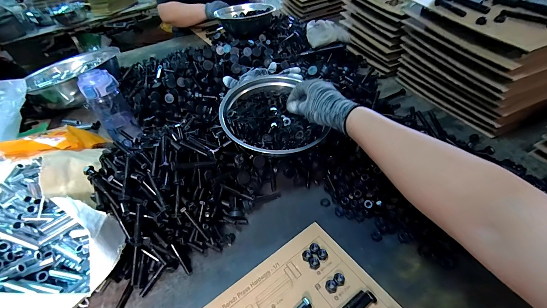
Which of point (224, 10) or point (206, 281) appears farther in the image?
point (224, 10)

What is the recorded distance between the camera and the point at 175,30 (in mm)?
1420

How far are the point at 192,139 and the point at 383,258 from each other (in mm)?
377

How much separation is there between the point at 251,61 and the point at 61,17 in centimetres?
184.0

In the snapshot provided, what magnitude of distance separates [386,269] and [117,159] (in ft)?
1.559

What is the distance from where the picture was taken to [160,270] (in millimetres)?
436

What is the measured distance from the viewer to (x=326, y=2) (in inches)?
46.40

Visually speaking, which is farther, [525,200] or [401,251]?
[401,251]

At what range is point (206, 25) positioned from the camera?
1.309 m

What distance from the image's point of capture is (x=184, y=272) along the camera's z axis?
440mm

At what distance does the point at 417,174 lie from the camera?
12.04 inches

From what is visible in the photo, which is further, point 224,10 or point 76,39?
point 76,39

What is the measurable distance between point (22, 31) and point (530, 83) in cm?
283.0

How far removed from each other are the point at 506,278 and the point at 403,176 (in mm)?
133

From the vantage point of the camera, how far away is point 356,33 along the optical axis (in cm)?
85.2

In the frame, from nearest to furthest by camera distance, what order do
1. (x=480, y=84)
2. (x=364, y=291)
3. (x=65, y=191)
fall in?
(x=364, y=291)
(x=65, y=191)
(x=480, y=84)

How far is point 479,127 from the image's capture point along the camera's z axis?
56.9 cm

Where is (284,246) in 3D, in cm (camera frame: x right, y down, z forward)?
(1.9, 16.0, 44.4)

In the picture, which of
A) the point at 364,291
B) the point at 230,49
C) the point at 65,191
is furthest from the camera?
the point at 230,49

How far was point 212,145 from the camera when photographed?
1.579 feet

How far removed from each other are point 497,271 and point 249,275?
31.8cm

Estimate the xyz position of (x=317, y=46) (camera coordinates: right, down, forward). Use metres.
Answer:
(0.138, -0.333, 0.802)

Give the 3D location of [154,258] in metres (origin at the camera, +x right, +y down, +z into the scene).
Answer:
(-0.204, 0.179, 0.441)
